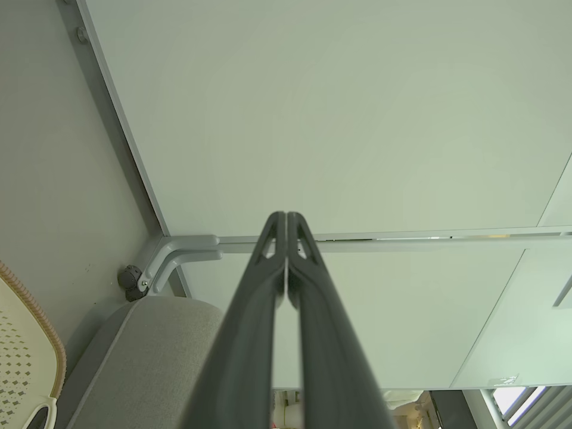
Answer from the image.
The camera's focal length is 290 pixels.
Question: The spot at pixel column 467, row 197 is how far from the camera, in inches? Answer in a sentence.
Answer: The spot at pixel column 467, row 197 appears at a camera distance of 32.2 inches.

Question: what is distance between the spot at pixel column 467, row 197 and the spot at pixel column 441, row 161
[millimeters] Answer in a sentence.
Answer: The Euclidean distance from the spot at pixel column 467, row 197 to the spot at pixel column 441, row 161 measures 152 millimeters.

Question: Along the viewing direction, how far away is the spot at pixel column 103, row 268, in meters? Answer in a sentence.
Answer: The spot at pixel column 103, row 268 appears at a camera distance of 0.727 meters.

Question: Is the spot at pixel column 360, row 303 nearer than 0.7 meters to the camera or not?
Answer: No

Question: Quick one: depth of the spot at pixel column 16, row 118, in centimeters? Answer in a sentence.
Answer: The range from the camera to the spot at pixel column 16, row 118 is 49.6 centimeters.

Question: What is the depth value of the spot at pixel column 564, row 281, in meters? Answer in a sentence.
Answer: From the lens, the spot at pixel column 564, row 281 is about 1.008 meters away.

